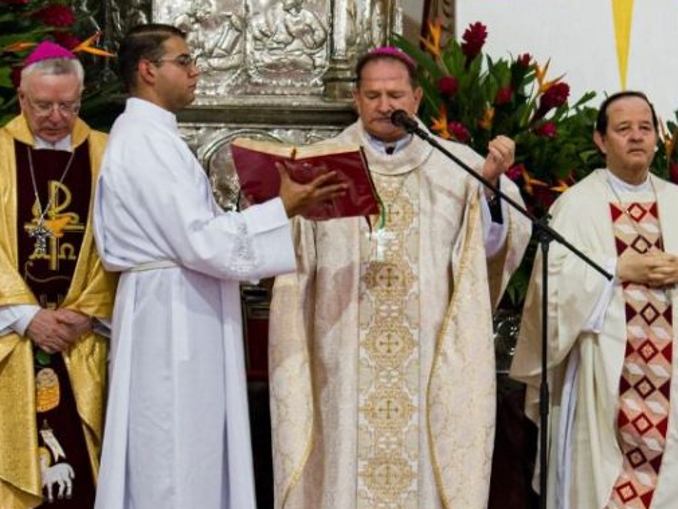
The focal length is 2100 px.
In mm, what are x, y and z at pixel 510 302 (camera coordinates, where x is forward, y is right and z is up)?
(8262, 677, -191)

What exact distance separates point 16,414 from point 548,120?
2625 millimetres

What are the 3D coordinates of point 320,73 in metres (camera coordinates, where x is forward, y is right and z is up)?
(8.82, -0.08, 0.76)

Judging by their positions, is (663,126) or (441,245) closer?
(441,245)

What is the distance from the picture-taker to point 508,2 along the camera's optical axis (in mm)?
9179

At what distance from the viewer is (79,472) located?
6975 millimetres

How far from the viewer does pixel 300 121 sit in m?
8.71

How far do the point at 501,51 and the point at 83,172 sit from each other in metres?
2.58

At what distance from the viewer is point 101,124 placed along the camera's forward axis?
865cm

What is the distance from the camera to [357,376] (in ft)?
22.7

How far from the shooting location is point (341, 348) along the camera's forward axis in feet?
22.6

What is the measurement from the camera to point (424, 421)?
6893mm

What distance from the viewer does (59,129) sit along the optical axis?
23.3 ft

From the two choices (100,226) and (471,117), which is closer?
(100,226)

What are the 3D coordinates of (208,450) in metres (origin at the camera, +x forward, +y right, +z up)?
(6.61, -0.41, -0.61)

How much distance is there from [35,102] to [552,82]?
2.41 metres

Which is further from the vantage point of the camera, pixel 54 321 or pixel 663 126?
pixel 663 126

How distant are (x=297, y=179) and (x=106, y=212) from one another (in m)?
0.66

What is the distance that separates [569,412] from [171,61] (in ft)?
6.02

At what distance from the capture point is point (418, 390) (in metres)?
6.91

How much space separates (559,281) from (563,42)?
2.32 meters
